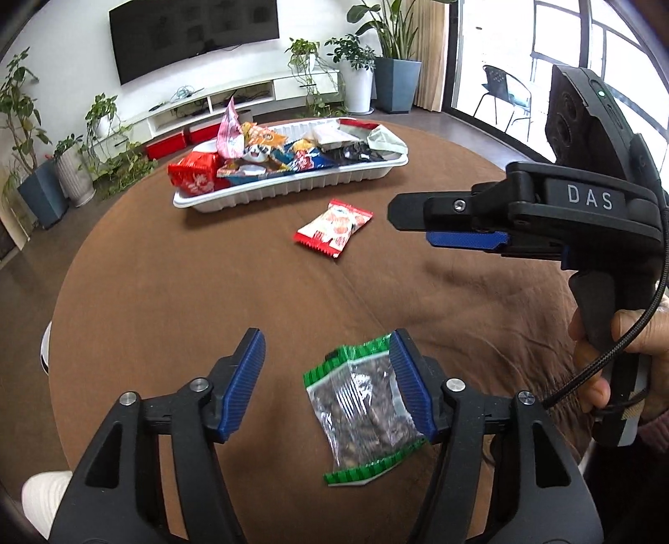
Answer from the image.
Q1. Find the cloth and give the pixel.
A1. (390, 279)

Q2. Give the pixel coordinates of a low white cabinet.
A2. (218, 101)

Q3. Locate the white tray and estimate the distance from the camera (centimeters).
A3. (293, 188), 28 cm

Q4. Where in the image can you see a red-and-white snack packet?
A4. (335, 228)

